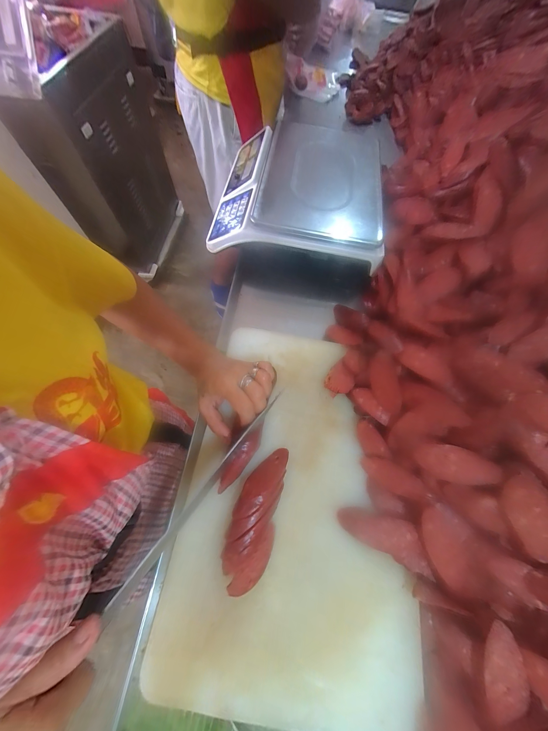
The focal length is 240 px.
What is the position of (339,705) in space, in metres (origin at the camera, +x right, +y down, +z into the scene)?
(0.066, 0.343, 0.246)

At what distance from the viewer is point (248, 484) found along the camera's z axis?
300 mm

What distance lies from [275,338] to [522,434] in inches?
12.51

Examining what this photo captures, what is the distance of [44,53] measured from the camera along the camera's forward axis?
83.5cm

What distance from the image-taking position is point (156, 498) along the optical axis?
12.83 inches

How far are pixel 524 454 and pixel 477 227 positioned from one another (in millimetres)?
346

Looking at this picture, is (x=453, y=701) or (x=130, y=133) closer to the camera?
(x=453, y=701)

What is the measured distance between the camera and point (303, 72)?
0.816 meters

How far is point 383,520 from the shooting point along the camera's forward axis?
0.303m

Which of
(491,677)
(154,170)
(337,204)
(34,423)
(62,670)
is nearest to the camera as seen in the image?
(34,423)

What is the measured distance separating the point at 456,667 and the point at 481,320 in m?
0.402

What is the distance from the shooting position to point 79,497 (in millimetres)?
175

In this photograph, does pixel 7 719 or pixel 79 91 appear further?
pixel 79 91

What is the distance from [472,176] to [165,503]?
73.6 centimetres

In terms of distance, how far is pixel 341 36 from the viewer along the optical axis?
1.075 metres

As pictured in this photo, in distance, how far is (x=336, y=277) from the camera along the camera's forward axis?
19.64 inches

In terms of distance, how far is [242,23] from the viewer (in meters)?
0.626

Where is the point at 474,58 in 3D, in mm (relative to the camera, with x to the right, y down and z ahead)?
(538, -826, 655)

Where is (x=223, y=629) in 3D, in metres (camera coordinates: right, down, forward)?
(-0.056, 0.289, 0.266)

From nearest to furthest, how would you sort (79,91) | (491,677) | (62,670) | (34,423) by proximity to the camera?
(34,423)
(62,670)
(491,677)
(79,91)

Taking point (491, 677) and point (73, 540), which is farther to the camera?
point (491, 677)

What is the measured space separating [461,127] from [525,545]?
0.717 m

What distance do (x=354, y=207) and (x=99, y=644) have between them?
5.138ft
